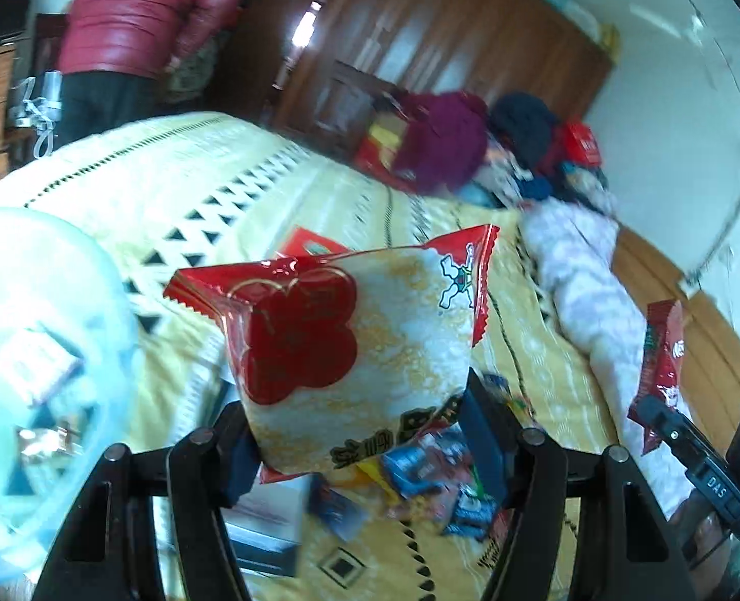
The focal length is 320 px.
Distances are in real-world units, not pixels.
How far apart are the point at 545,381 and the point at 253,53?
2.651 meters

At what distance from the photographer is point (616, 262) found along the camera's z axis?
110.4 cm

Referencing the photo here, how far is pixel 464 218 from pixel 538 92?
50.20 inches

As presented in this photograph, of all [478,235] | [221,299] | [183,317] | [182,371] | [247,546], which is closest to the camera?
[221,299]

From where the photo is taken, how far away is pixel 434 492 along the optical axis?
0.317 meters

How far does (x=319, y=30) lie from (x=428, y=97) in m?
0.865

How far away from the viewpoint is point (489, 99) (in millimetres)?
1642

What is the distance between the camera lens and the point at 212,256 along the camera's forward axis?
461 millimetres

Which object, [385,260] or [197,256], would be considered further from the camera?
[197,256]

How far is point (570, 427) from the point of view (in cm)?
56.6

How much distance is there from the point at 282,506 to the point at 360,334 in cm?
14.1

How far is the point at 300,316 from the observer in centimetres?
7.0

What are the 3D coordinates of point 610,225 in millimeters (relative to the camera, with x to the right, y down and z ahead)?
(1043, -320, 1041)

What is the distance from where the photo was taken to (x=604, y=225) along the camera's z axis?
1037mm

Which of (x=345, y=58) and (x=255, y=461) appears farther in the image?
(x=345, y=58)

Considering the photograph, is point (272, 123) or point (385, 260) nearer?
point (385, 260)

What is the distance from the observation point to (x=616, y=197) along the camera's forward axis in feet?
4.269

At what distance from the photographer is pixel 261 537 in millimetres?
149

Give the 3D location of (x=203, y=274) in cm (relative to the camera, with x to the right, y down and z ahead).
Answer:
(-3.9, -0.6, 6.7)

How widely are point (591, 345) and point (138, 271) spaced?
104.8 centimetres

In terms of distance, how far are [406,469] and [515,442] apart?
258 millimetres

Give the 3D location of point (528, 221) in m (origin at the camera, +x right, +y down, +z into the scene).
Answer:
(0.662, -0.326, 1.168)

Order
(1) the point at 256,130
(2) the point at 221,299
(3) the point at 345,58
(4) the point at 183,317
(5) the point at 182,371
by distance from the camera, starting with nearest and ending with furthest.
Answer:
1. (2) the point at 221,299
2. (5) the point at 182,371
3. (4) the point at 183,317
4. (1) the point at 256,130
5. (3) the point at 345,58
